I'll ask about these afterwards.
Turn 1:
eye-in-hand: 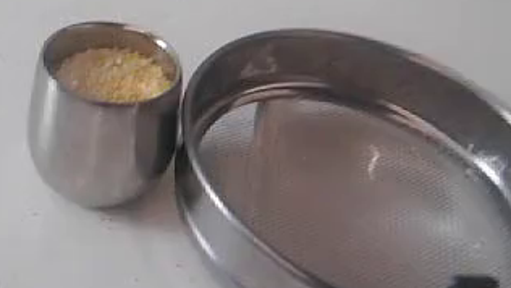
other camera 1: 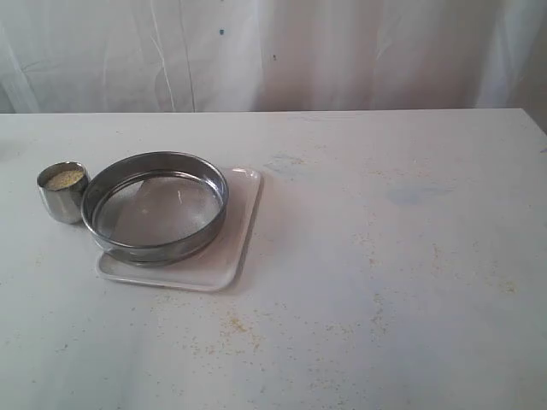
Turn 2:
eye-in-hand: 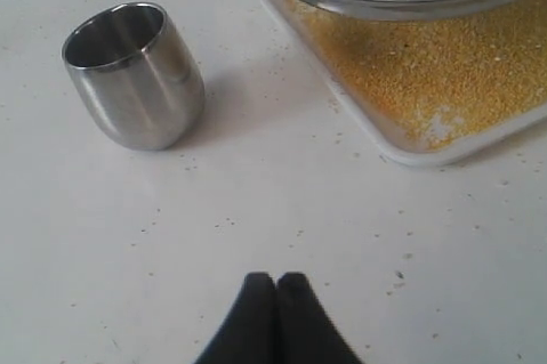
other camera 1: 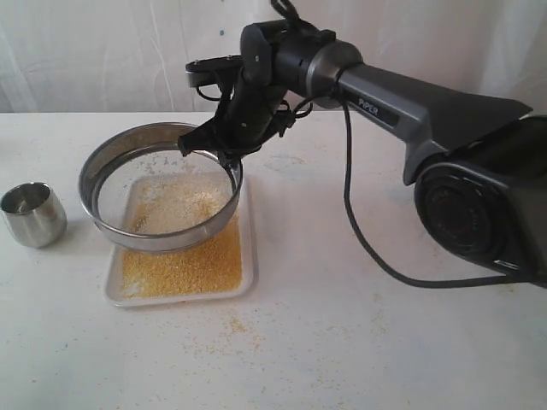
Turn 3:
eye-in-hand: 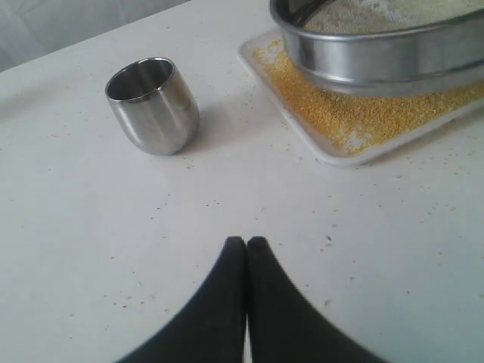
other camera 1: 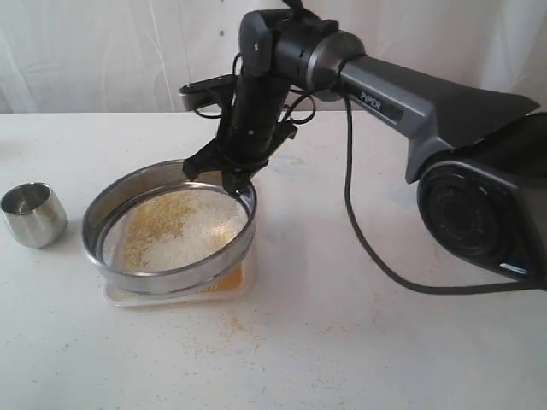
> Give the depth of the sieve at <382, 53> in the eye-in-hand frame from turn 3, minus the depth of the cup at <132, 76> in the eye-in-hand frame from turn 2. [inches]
-3.2 inches
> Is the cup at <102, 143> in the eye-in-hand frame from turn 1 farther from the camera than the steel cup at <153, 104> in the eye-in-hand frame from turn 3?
yes
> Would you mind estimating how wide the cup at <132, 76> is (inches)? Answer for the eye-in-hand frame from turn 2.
2.8 inches
